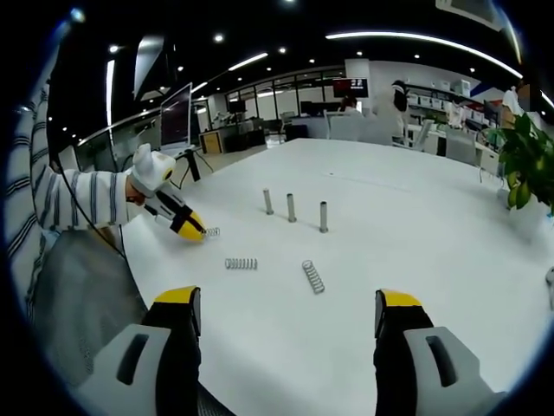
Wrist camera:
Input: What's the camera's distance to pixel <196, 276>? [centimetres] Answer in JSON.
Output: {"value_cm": 26.5}
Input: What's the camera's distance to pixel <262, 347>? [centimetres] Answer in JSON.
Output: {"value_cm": 16.4}
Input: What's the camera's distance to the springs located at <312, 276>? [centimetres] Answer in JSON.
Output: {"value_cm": 24.0}
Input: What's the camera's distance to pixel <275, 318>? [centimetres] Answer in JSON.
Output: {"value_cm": 19.7}
